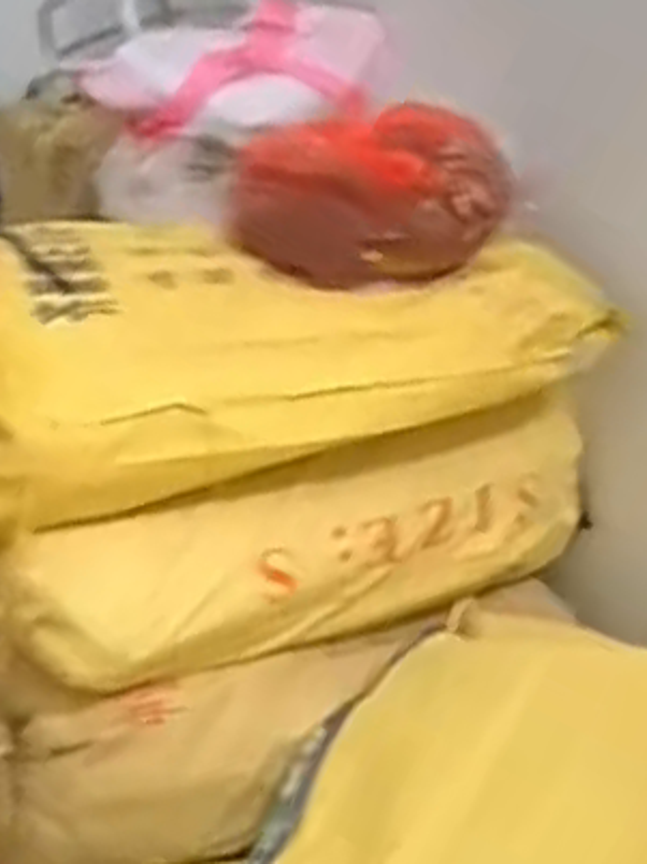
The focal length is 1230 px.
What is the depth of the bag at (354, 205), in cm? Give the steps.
Opposite edges: (229, 229), (510, 171)
Physical span ≈ 26.1 cm
Apparent span = √((510 - 229)² + (229 - 171)²) = 287 px
Depth = focal length · physical span / apparent span = 1230 · 26.1 / 287 = 111.9 cm
